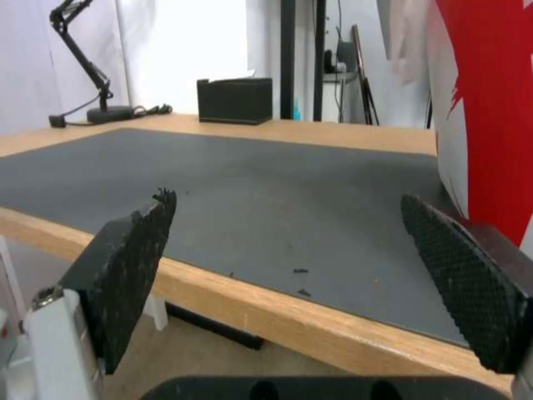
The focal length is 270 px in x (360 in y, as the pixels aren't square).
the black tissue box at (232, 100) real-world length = 226 mm
